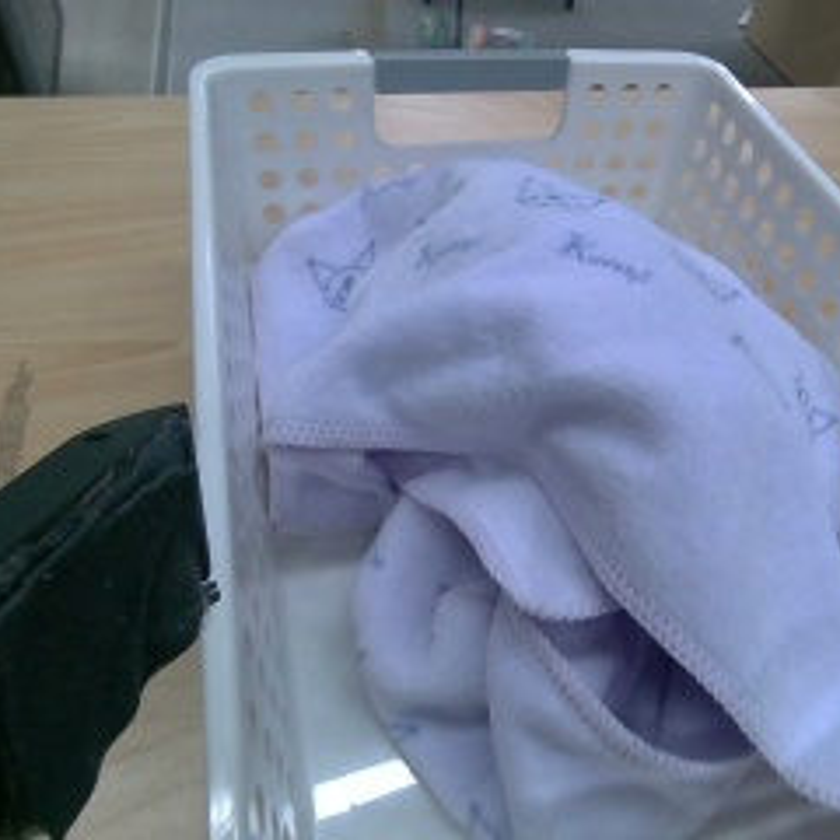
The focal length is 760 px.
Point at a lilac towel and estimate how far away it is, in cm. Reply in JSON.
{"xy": [544, 400], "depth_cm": 19.2}
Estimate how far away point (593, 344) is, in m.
0.192
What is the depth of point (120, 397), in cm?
27.1
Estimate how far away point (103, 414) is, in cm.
26.6
